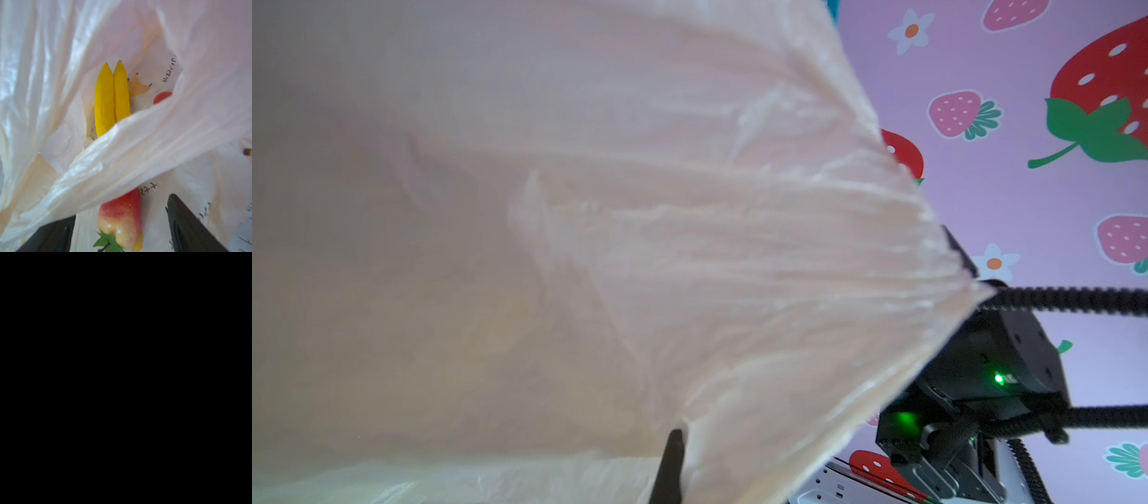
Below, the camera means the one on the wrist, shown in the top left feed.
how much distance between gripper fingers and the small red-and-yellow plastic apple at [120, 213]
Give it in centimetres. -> 10.2
